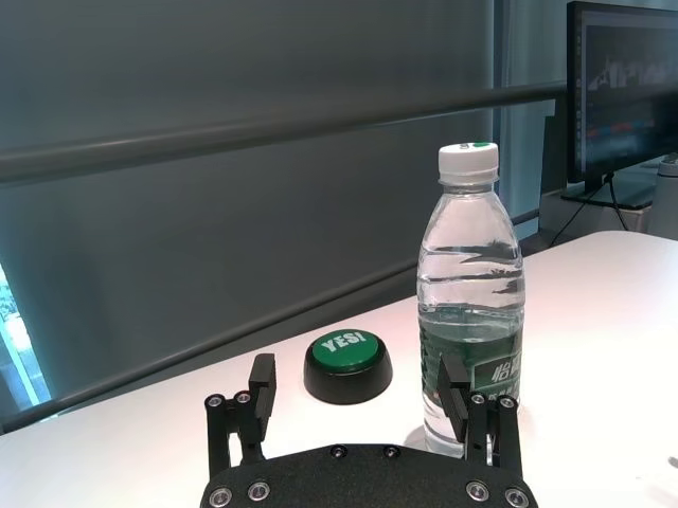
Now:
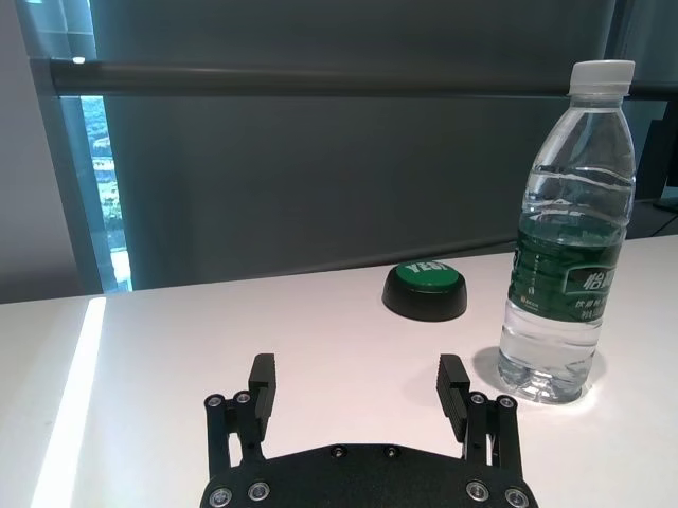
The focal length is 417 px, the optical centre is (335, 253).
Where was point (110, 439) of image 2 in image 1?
out of view
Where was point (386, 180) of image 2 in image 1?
[307, 216]
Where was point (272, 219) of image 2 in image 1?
[194, 279]
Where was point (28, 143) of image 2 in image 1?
out of view
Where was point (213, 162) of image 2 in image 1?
[116, 233]
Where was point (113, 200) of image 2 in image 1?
[5, 295]
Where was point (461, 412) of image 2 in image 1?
on the gripper
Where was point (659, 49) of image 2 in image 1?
[538, 51]
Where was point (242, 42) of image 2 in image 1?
[126, 103]
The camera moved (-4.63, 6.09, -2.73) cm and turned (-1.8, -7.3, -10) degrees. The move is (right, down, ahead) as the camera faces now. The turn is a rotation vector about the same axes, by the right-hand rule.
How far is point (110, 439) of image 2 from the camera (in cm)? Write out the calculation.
Same point in image 1: out of view, so can't triangulate
Estimated depth ≈ 25.4 cm
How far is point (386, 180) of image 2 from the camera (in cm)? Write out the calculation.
Same point in image 1: (307, 216)
Lens distortion: small
With the camera's turn undone = (307, 216) rotated by (1.8, 7.3, 10) degrees = (368, 203)
Parallax in y = 203 - 180 = 23 px
Pixels from centre = 203 - 253 = -50 px
Depth = (focal length × move down - pixels from centre × move ahead) / parallax = (417 × 6.09 - (-50) × (-2.73)) / 23 = (2539.53 - 136.5) / 23 = 2403.03 / 23 = 104.5 cm
